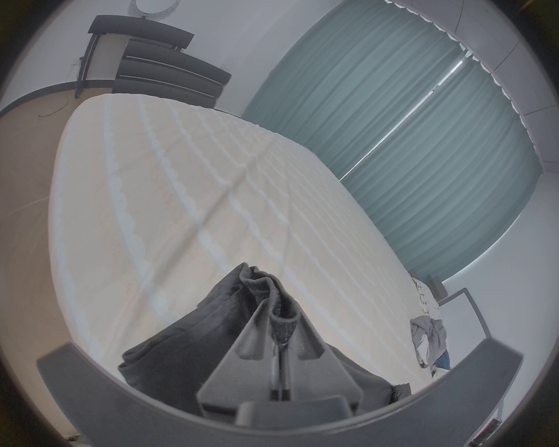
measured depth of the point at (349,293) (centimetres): 28.7
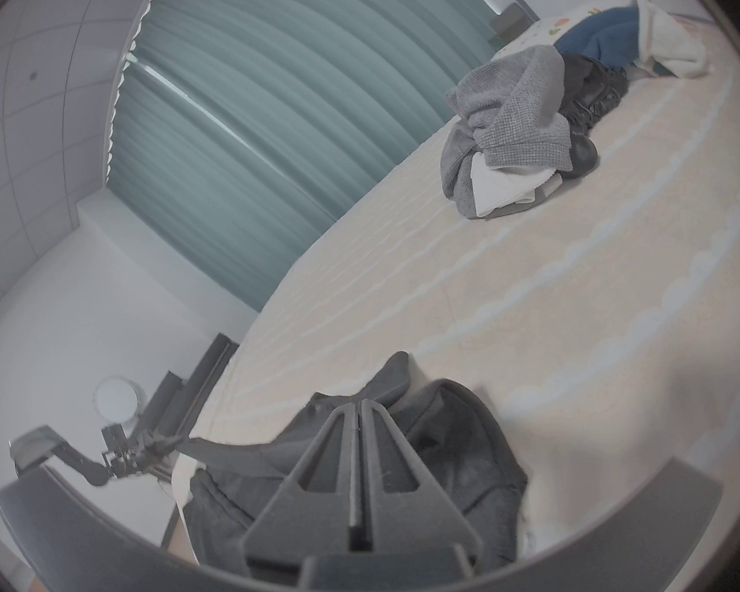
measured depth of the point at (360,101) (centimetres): 102.2
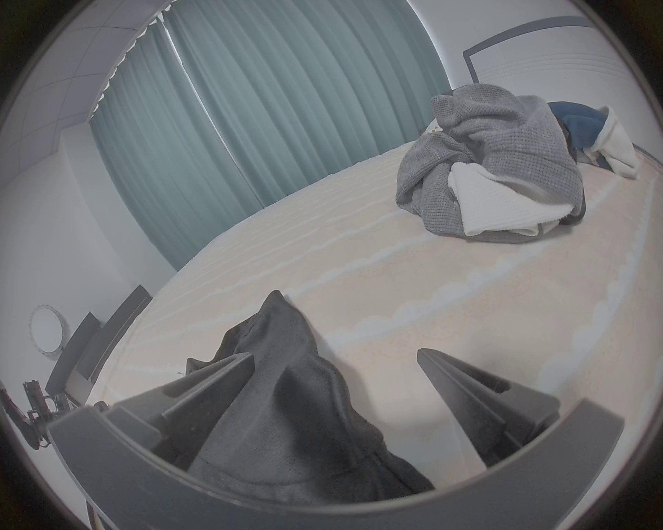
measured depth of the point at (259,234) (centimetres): 51.8
